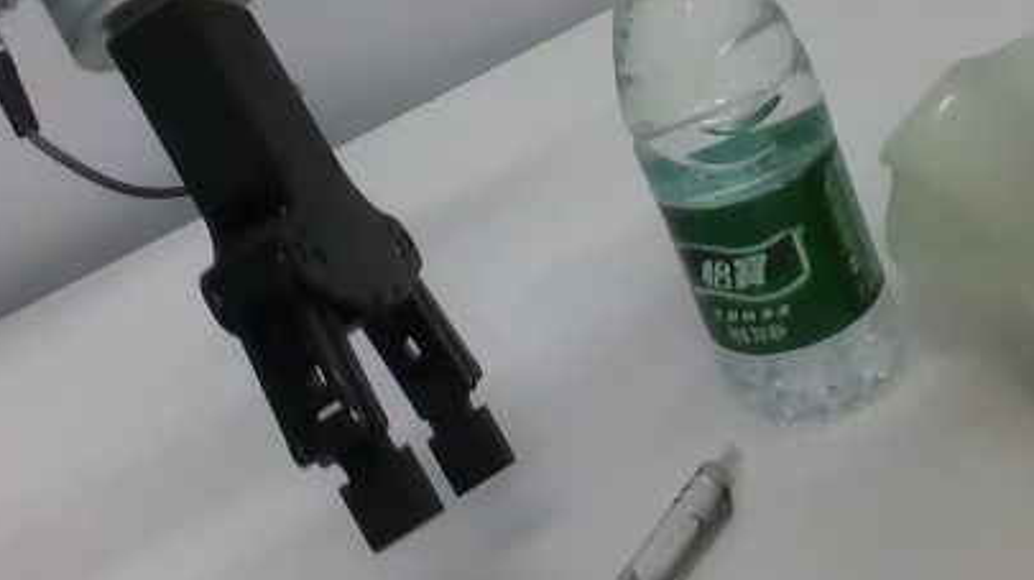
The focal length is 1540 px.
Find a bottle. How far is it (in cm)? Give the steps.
Pixel: (726, 116)
Endpoints: (645, 170), (825, 106)
Apparent span = sqrt((825 - 645)**2 + (170 - 106)**2) = 191 px
Real span ~ 5.7 cm
Distance from the camera = focal length * real span / apparent span = 1540 * 5.7 / 191 = 46.0 cm
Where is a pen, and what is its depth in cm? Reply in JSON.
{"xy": [703, 507], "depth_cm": 44.9}
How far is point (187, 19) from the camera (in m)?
0.408
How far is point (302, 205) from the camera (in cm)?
39.8
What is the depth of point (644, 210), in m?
0.656
